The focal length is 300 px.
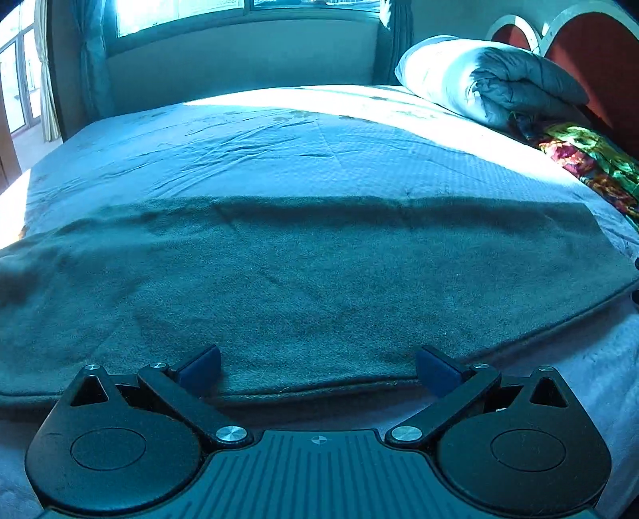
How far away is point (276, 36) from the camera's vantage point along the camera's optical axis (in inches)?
47.55

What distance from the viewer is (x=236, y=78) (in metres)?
1.30

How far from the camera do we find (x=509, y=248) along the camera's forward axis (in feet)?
0.74

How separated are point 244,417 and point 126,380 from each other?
6.3 cm

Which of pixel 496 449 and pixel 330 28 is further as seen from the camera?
pixel 330 28

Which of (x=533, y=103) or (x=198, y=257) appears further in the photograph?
(x=533, y=103)

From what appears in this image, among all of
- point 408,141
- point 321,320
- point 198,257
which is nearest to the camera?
point 321,320

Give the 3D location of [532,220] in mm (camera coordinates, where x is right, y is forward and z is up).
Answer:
(229, 258, 61)

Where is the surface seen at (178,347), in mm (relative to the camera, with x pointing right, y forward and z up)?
(-81, 154, -39)

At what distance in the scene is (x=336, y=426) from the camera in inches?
5.00

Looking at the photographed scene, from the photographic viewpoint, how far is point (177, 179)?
338 mm

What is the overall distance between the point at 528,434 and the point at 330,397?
0.329 feet

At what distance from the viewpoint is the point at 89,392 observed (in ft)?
0.23

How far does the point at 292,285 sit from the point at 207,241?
84 mm

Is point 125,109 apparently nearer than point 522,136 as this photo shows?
No

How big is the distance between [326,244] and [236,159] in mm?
239

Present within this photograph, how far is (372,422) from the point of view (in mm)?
128

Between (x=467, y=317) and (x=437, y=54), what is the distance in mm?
915

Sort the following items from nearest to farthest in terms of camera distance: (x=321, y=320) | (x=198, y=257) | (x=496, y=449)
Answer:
(x=496, y=449)
(x=321, y=320)
(x=198, y=257)

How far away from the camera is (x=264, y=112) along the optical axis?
60.1 centimetres

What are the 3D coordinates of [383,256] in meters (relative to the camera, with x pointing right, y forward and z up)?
(0.046, 0.216, 0.016)

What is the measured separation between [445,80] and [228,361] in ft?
2.85

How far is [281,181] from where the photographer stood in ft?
1.05
